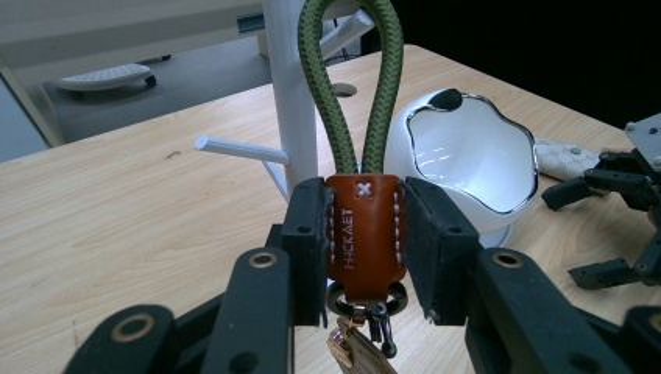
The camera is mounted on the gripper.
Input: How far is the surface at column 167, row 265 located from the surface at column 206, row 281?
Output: 4 cm
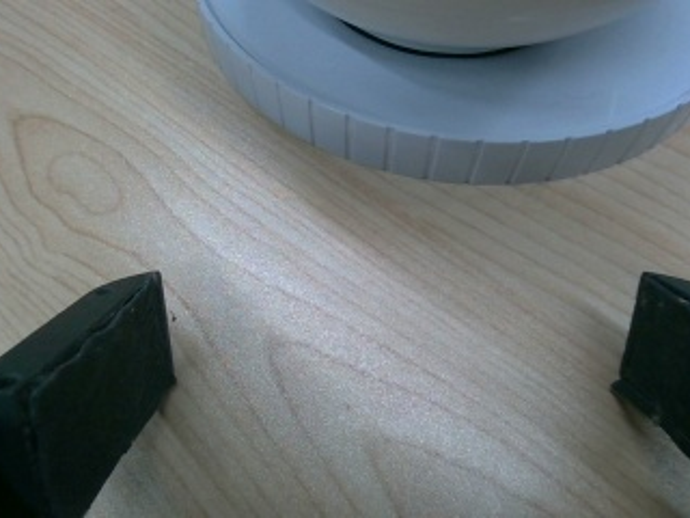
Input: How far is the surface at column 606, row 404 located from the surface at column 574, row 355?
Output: 1 cm
